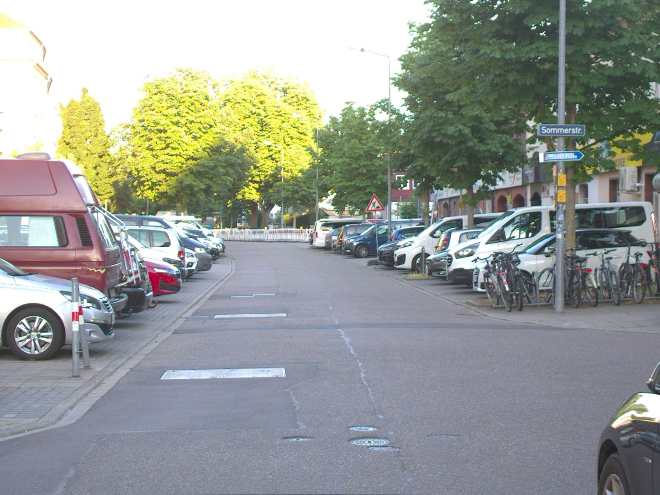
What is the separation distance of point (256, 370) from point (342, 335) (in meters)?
4.81

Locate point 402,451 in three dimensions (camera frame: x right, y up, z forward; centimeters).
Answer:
(49, -137, 959)

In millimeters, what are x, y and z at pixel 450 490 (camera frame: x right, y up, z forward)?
(691, -1386, 8145)

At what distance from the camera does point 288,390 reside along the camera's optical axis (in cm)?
1324

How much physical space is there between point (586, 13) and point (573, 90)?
9.04 feet

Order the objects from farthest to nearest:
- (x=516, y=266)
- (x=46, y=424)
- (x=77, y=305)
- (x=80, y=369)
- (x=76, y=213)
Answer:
(x=516, y=266), (x=76, y=213), (x=77, y=305), (x=80, y=369), (x=46, y=424)

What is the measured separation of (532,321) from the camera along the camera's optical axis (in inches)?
931

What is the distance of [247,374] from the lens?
1485 cm

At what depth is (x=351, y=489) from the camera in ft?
27.0

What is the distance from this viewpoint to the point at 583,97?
1069 inches

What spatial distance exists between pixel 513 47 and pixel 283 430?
16866 millimetres

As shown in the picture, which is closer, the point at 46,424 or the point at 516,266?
the point at 46,424

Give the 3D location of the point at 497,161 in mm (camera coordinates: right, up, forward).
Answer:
(5074, 2592, 42866)

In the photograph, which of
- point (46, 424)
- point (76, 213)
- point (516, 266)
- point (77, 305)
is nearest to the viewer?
point (46, 424)

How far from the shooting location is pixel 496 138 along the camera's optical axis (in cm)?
4271

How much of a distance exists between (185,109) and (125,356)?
57850mm

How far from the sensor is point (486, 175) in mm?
42613

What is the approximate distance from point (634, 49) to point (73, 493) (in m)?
19.9

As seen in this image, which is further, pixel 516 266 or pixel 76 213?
pixel 516 266

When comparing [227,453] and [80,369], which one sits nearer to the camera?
[227,453]

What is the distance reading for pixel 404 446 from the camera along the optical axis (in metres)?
9.86

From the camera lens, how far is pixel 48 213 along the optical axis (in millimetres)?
18951

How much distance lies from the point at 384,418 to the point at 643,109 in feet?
54.7
